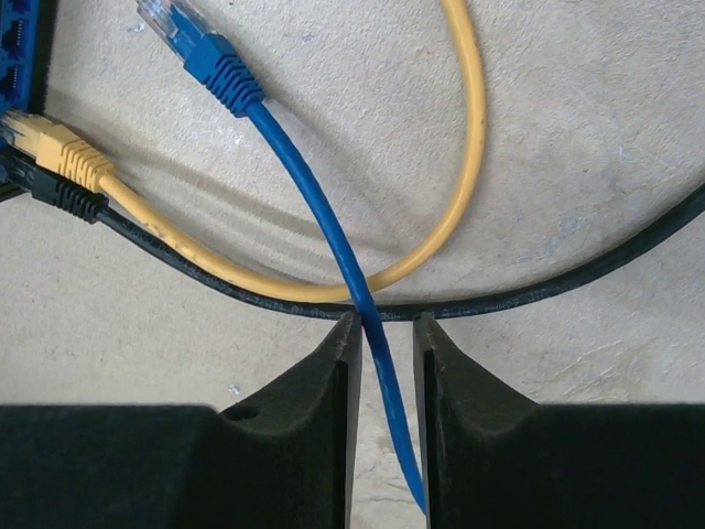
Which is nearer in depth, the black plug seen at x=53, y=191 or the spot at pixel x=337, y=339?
The nearer to the camera, of the black plug seen at x=53, y=191 and the spot at pixel x=337, y=339, is the spot at pixel x=337, y=339.

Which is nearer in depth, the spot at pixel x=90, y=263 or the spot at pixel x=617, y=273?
The nearer to the camera, of the spot at pixel x=90, y=263 and the spot at pixel x=617, y=273, is the spot at pixel x=617, y=273.

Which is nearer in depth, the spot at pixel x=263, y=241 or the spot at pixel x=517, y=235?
The nearer to the camera, of the spot at pixel x=263, y=241 and the spot at pixel x=517, y=235, is the spot at pixel x=517, y=235.

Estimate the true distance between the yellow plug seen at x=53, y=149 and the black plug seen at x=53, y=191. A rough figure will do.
The vector from the yellow plug seen at x=53, y=149 to the black plug seen at x=53, y=191 has a length of 16 millimetres.

